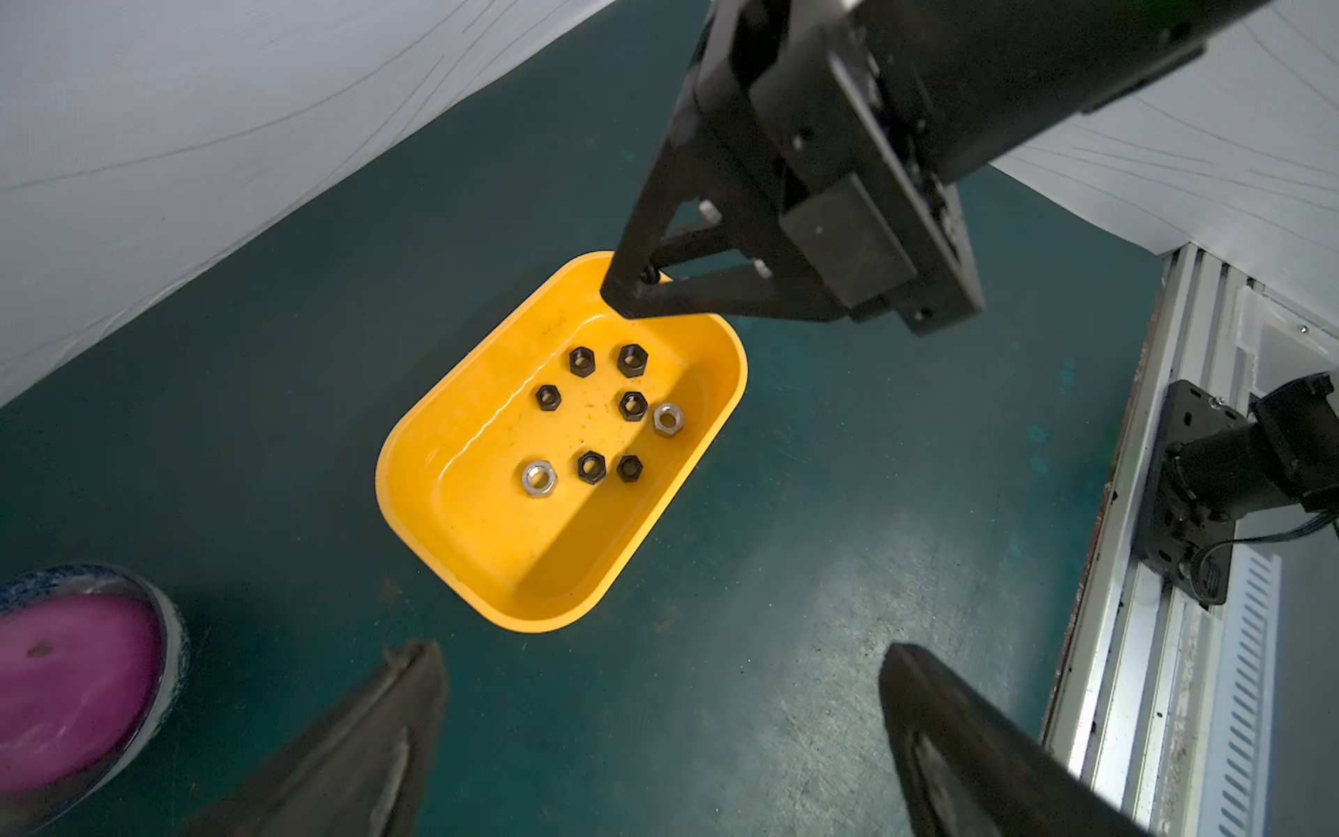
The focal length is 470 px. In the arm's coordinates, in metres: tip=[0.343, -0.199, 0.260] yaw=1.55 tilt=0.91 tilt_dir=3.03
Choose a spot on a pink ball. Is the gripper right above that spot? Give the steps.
Pink ball: pixel (104, 626)
Spot straight below the gripper: (620, 649)
Offset right in the image ≈ -0.265 m
Offset up in the image ≈ 0.010 m
Image right, in the arm's axes = (cos(yaw), sin(yaw)) = (cos(1.55), sin(1.55)) = (0.021, 1.000)
Image up, in the arm's axes = (-sin(yaw), cos(yaw)) = (-1.000, 0.021)
Move = offset right × image right + offset up × image up = -0.265 × (0.021, 1.000) + 0.010 × (-1.000, 0.021) = (-0.016, -0.265) m
Target = tip + move = (0.343, -0.199) + (-0.016, -0.265) = (0.327, -0.464) m
Distance to move = √((-0.016)² + (-0.265)²) = 0.265 m
Lined up (within 0.02 m)? 0.265 ≥ 0.02, so no
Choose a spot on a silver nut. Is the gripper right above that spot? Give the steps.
Silver nut: pixel (667, 416)
Spot straight below the gripper: (620, 649)
Offset right in the image ≈ 0.032 m
Offset up in the image ≈ 0.160 m
Image right, in the arm's axes = (cos(yaw), sin(yaw)) = (cos(1.55), sin(1.55)) = (0.021, 1.000)
Image up, in the arm's axes = (-sin(yaw), cos(yaw)) = (-1.000, 0.021)
Move = offset right × image right + offset up × image up = 0.032 × (0.021, 1.000) + 0.160 × (-1.000, 0.021) = (-0.159, 0.035) m
Target = tip + move = (0.343, -0.199) + (-0.159, 0.035) = (0.184, -0.164) m
Distance to move = √((-0.159)² + 0.035²) = 0.163 m
Lined up (within 0.02 m)? 0.163 ≥ 0.02, so no
